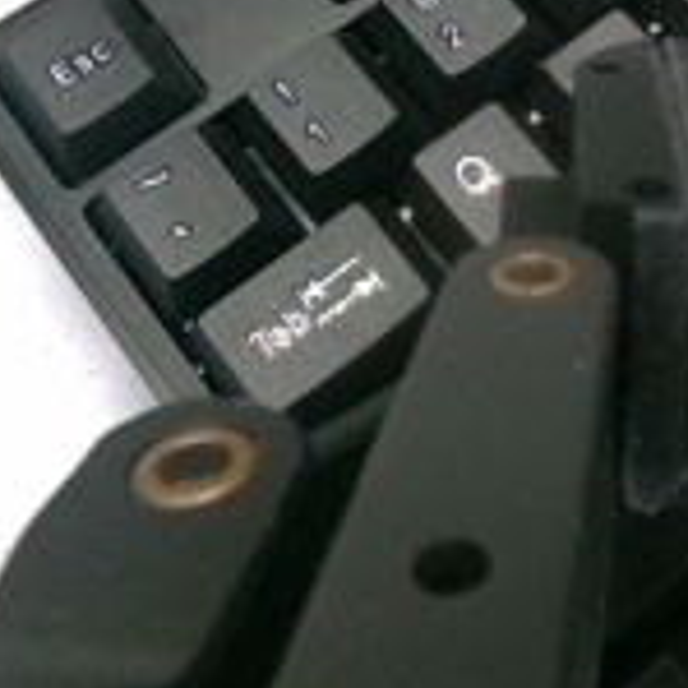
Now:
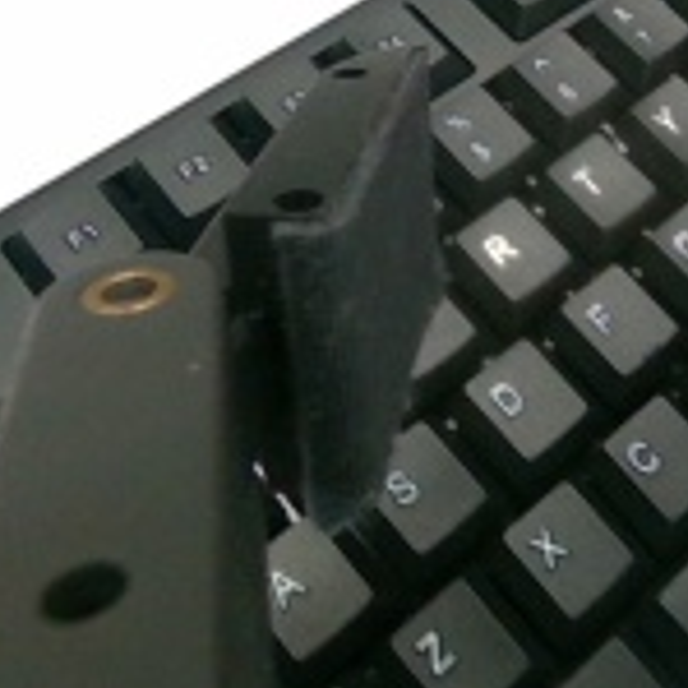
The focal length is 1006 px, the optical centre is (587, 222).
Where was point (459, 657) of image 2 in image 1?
out of view
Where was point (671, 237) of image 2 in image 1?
out of view
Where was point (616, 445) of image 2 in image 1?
out of view
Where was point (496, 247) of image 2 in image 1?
out of view
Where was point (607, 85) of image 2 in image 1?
out of view
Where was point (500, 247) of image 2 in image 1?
out of view
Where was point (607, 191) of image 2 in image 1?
out of view
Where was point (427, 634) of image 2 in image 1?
out of view
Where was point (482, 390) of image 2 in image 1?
out of view
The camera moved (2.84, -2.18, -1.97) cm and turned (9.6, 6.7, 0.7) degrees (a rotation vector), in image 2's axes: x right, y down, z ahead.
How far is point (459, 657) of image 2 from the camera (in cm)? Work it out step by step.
Same point in image 1: out of view, so can't triangulate
Estimated depth ~ 12.5 cm
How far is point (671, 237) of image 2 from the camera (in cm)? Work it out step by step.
Same point in image 1: out of view, so can't triangulate
Estimated depth ~ 15.7 cm
